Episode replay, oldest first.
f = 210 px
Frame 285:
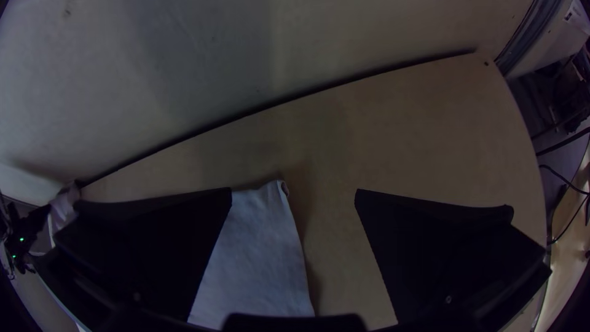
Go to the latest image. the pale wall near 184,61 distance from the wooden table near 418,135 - 208mm.
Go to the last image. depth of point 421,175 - 159mm.
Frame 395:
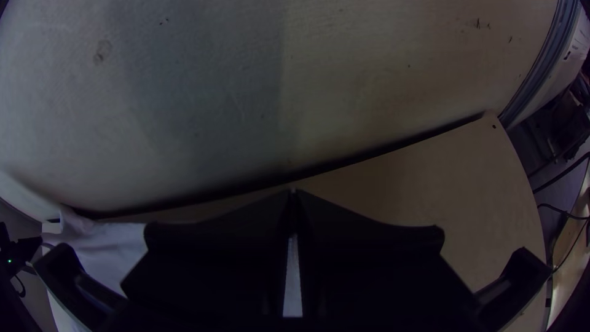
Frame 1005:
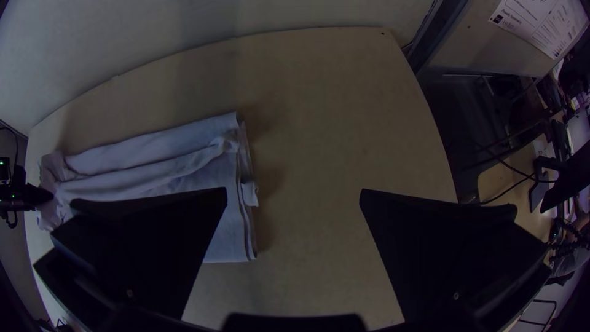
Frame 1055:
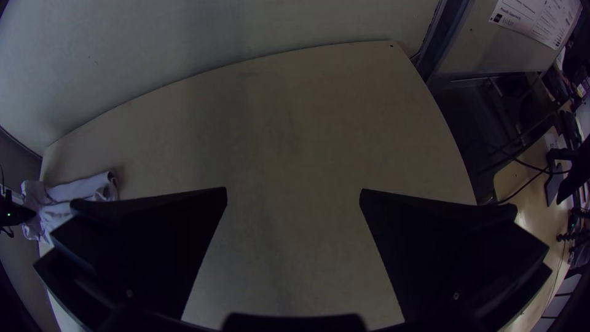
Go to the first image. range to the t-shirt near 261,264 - 161mm.
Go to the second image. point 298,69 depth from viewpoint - 117mm.
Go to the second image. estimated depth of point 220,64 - 103mm.
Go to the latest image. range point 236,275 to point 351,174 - 204mm.
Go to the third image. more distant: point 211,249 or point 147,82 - Point 147,82.
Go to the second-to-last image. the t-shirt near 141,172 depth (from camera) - 250mm.
